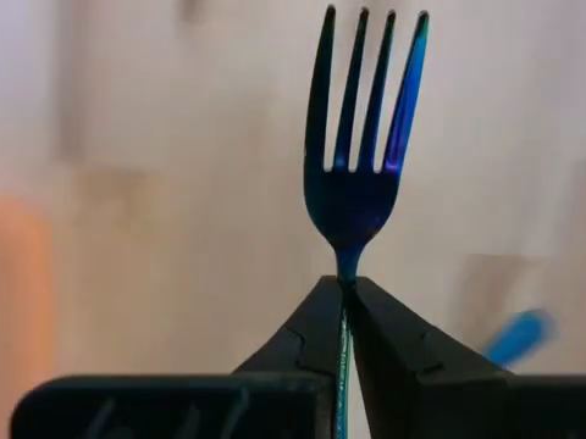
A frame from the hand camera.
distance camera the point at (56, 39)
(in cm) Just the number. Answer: 14.9
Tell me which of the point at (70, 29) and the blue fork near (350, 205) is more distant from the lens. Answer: point at (70, 29)
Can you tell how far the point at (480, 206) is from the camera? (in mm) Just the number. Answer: 173
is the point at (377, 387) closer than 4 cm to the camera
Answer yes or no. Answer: No
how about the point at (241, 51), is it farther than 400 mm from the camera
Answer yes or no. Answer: No
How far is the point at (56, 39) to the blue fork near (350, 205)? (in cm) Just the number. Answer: 12.8
